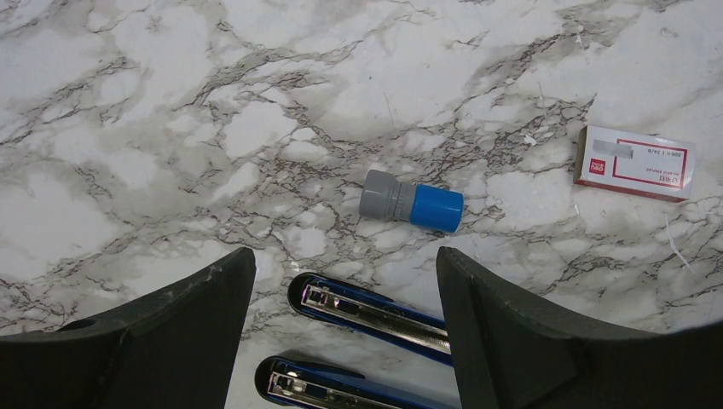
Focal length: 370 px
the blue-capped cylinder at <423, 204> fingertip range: 0.099m.
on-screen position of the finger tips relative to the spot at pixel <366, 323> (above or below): Above.
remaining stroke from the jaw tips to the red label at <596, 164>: 0.096m.
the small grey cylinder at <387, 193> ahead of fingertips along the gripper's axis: 0.078m.
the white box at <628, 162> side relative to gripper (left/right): Right.
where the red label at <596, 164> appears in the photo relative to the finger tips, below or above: Above.
